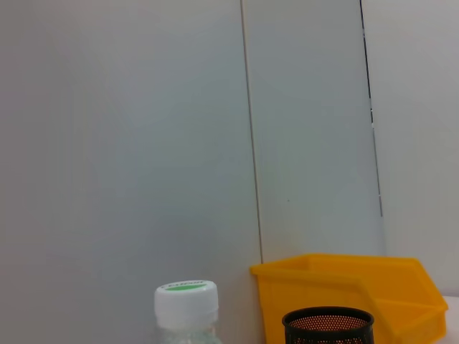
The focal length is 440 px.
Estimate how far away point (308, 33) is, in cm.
81.5
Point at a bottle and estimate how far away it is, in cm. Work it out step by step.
Location: (187, 304)
Edges: (156, 315), (217, 311)
Span in pixels = √((217 − 156)² + (315 − 311)²) = 61 px
Real span ≈ 2.8 cm
Distance from the camera = focal length × real span / span in pixels = 440 × 2.8 / 61 = 20.2 cm
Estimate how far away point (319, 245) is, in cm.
77.6
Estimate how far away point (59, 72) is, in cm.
46.3
